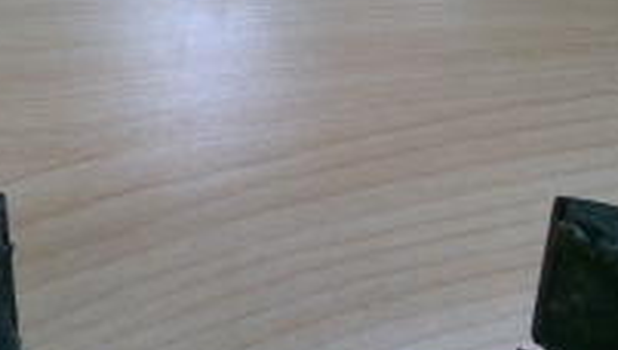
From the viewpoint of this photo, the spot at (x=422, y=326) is 14.0 centimeters away.
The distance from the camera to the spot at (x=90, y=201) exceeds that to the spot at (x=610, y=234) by 5.8 centimeters.
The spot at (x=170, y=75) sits 18.1 centimeters from the camera.
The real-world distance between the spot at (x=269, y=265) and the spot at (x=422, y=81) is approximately 8.3 centimeters.
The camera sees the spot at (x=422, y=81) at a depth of 19.9 centimeters.
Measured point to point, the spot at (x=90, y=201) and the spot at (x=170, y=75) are 5.0 centimeters apart.
